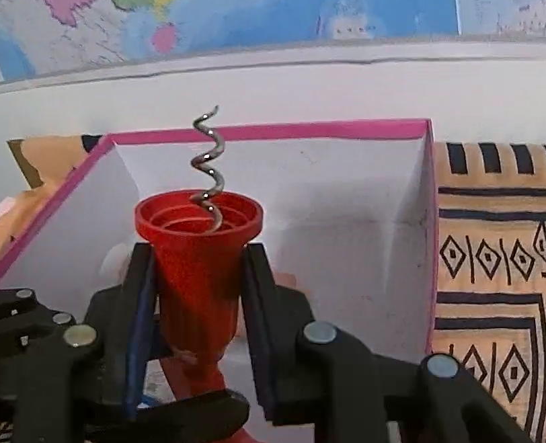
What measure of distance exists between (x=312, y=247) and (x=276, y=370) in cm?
27.9

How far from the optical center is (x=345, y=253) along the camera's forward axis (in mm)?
343

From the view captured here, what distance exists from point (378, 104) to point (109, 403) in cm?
33.1

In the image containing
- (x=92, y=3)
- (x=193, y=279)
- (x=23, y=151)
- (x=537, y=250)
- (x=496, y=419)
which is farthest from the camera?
(x=23, y=151)

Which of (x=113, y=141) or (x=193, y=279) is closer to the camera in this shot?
(x=193, y=279)

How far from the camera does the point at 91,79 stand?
0.45 metres

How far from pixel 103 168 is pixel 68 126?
231mm

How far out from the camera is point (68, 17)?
394mm

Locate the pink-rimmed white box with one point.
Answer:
[279, 132]

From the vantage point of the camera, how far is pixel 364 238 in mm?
349

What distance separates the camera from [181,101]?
0.42m

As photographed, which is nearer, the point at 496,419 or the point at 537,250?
the point at 496,419

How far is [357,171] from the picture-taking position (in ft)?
1.05

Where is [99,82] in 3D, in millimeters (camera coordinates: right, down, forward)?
(-210, -167, 451)

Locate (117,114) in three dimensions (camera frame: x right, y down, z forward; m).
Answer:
(-0.194, -0.132, 0.478)

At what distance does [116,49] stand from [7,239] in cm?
29.2

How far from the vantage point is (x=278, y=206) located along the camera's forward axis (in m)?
0.37

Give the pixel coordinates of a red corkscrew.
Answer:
[196,222]

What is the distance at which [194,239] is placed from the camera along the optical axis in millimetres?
105
